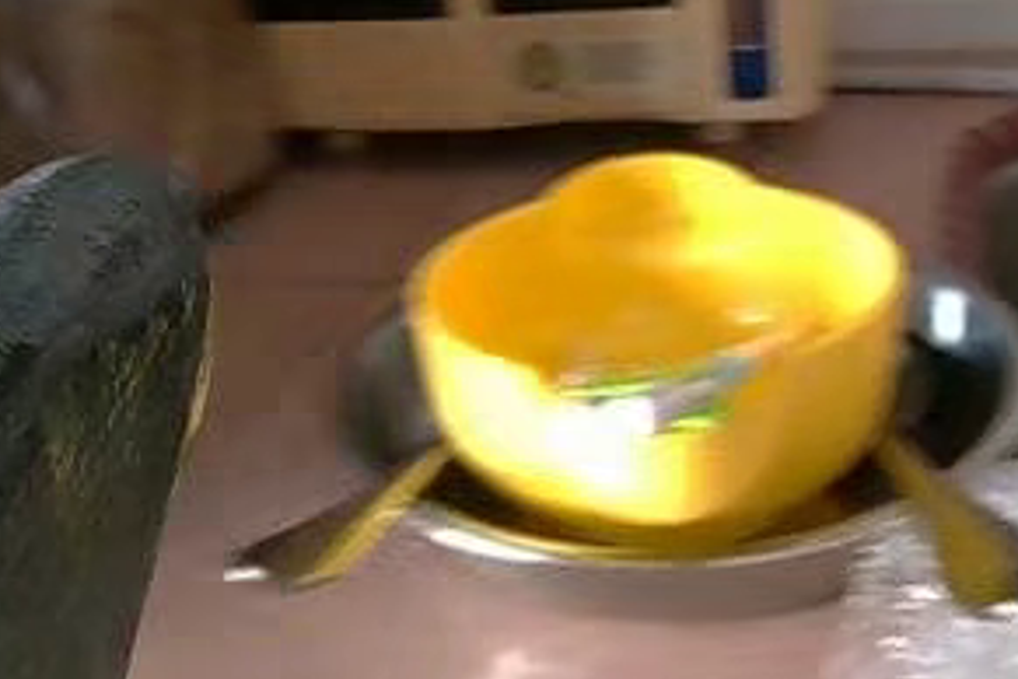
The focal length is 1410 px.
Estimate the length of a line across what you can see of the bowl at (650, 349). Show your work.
Actual span ≈ 10.7 cm
Opposite edges: (407, 319), (893, 380)
Apparent span = √((893 − 407)² + (380 − 319)²) = 490 px
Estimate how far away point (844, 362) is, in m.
0.291
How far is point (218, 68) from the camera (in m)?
0.509
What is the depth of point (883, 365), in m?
0.303
